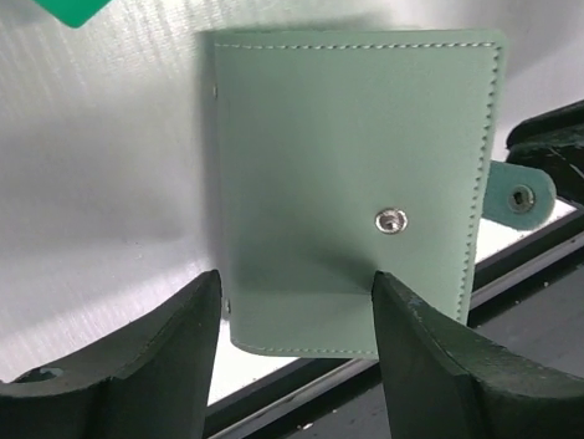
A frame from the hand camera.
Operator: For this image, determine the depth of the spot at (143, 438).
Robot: About 7.7 cm from the camera.
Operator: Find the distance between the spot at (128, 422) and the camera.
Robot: About 7.1 cm.
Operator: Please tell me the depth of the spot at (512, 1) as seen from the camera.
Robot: 17.7 cm or so.
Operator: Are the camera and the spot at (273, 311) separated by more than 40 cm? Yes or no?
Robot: no
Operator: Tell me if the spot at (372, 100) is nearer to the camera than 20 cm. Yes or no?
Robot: yes
